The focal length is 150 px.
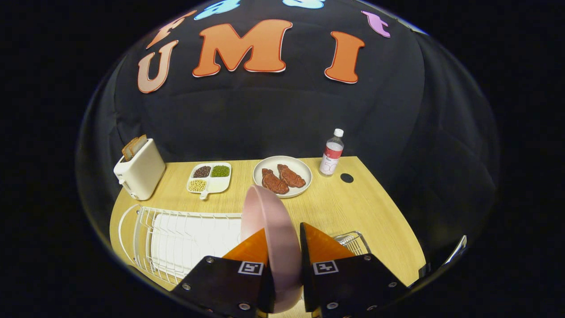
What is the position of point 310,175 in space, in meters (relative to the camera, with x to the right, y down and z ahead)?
(0.092, 0.063, 0.478)

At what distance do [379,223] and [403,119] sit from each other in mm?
596

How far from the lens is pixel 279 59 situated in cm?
39.6

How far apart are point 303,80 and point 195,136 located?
20.13 inches

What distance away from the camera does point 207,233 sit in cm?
27.3

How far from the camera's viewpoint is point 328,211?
1.216 ft

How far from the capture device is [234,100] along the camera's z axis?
0.484 meters

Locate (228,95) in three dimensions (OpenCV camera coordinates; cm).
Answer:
(-20.0, -27.0, 46.8)

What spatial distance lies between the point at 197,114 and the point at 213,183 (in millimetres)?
333

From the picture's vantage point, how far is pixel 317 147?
653 mm

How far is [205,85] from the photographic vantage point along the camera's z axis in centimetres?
42.4

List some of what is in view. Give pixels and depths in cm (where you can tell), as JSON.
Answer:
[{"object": "wire basket", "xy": [355, 241]}, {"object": "white wire dish rack", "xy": [176, 239]}, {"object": "wooden table", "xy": [350, 208], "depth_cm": 37.9}, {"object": "pink plate", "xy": [269, 230], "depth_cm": 9.7}, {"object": "water bottle", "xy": [331, 153]}]

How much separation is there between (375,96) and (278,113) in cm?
44.3

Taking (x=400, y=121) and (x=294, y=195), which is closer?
(x=294, y=195)

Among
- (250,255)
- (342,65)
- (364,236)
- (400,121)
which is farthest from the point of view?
(400,121)

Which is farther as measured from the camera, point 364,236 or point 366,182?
point 366,182

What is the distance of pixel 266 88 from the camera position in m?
0.466

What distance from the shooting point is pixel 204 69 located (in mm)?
379
